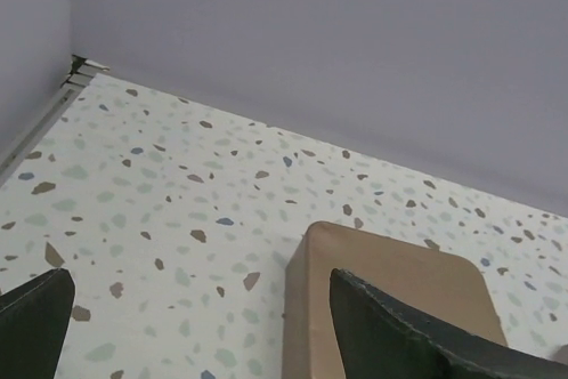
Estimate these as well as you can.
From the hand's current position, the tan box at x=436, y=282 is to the right.
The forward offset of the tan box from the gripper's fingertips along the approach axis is 0.14m.
